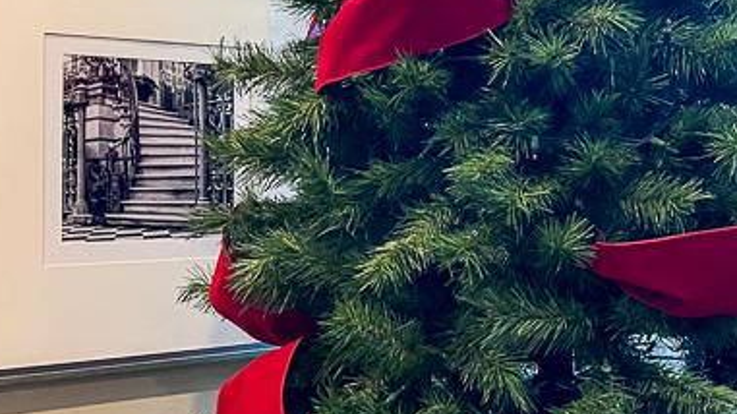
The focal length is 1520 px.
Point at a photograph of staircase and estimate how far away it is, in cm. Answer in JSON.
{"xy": [140, 146], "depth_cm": 173.7}
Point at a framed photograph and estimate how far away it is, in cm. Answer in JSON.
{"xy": [78, 146], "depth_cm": 169.2}
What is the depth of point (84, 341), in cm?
168.2
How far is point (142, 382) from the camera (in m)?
1.740
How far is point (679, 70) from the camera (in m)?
1.263
